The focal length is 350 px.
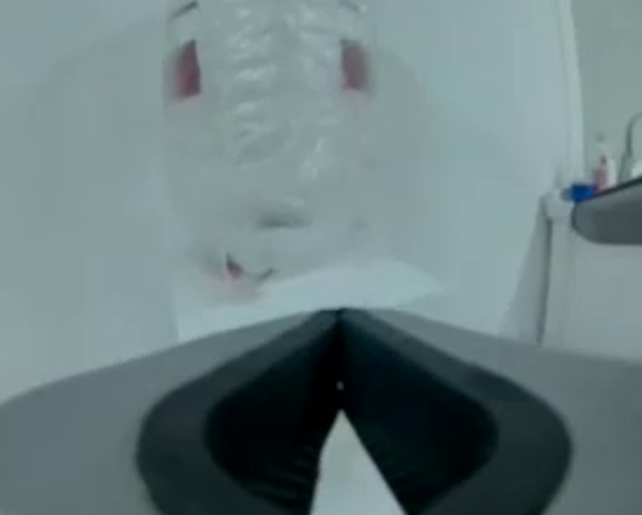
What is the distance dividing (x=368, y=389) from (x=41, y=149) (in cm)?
54.0

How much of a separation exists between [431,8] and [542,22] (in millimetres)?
413

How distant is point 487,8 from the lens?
2.130 feet

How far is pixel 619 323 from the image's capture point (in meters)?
0.846

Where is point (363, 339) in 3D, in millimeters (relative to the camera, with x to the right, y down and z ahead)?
(11, 22, 98)

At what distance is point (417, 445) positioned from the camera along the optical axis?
0.083 meters

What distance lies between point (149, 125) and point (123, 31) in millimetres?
148

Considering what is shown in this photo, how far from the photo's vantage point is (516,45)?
0.706m

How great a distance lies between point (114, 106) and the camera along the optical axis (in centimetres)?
42.3

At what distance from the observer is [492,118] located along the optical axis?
72.6 cm

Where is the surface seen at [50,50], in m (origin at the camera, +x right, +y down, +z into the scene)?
(-0.399, -0.266, 0.376)

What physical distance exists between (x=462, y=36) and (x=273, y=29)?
553 millimetres

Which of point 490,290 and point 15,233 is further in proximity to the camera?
point 490,290

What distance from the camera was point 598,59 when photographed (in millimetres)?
865

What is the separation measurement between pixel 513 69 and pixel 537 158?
0.243 meters

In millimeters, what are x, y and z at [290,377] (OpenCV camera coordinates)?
(-7, 29, 90)

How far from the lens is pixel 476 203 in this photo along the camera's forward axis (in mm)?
761

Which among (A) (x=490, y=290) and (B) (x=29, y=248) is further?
(A) (x=490, y=290)

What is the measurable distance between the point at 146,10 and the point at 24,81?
210 mm

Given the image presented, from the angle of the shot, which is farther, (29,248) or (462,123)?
(462,123)

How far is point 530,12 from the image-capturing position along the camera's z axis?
70.1 centimetres
